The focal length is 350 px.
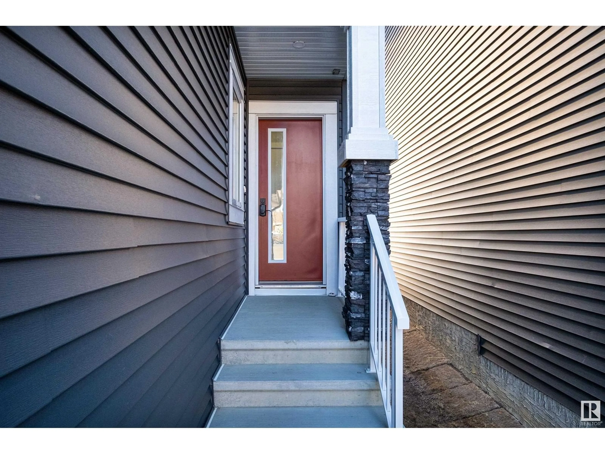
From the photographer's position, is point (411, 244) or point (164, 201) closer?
point (164, 201)

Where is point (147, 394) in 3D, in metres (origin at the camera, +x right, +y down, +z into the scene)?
(-0.54, 0.58, 1.21)

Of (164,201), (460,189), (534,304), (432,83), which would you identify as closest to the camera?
(164,201)

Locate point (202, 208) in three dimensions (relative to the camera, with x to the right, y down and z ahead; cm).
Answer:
(-58, -11, 200)

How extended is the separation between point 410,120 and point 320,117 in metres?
1.92

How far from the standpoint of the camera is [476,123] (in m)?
3.45

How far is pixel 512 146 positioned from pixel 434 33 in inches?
88.2

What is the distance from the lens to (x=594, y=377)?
6.84 ft

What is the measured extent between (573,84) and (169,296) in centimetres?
277

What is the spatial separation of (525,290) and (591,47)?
1701mm

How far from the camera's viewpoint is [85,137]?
88 cm

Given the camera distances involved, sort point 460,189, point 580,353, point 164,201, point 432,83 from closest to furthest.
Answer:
point 164,201 → point 580,353 → point 460,189 → point 432,83

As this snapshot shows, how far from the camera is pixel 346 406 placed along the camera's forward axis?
2.08m

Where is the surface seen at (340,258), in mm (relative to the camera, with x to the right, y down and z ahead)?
(408, 344, 3748)

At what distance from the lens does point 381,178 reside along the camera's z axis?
2.38 metres

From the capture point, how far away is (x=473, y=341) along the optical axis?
135 inches

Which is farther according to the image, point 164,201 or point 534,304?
point 534,304

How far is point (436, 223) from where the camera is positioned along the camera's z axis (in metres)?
4.32

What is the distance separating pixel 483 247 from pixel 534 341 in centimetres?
95

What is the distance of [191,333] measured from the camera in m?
1.73

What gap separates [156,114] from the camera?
134cm

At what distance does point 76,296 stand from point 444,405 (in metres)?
3.35

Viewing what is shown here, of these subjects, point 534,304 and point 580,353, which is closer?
point 580,353
